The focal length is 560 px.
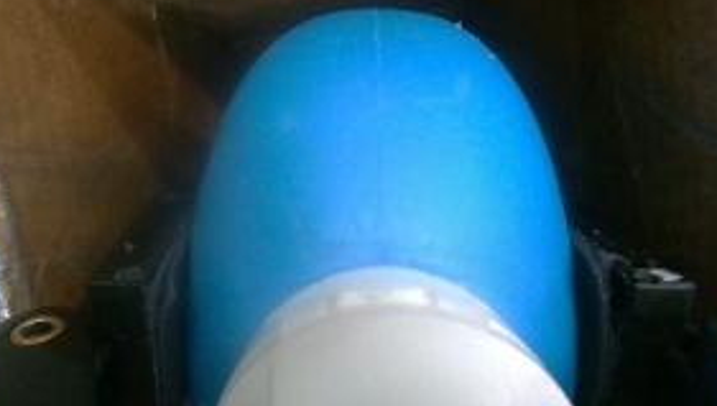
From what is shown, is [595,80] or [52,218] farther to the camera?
[595,80]

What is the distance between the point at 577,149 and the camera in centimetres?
10.4

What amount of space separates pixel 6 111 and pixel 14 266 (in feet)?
0.072

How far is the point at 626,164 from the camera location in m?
0.093

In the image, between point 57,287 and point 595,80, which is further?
point 595,80

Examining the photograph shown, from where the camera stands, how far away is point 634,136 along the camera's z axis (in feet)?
0.324

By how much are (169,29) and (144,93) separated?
1.05 inches

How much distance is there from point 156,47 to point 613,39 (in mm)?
97

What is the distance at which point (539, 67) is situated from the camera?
11.8 centimetres

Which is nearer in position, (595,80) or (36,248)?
(36,248)

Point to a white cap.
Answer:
(396,389)

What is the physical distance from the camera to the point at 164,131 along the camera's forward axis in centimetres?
12.2

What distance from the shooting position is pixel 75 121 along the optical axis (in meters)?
0.090

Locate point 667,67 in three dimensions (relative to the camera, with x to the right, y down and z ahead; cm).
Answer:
(4.7, -2.1, 8.8)

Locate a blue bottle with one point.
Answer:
[384, 185]

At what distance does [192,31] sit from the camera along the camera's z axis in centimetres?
15.1

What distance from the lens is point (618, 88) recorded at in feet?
0.332

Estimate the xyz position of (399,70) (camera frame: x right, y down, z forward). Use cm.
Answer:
(0.4, -1.5, 6.1)

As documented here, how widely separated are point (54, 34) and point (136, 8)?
1.39 inches
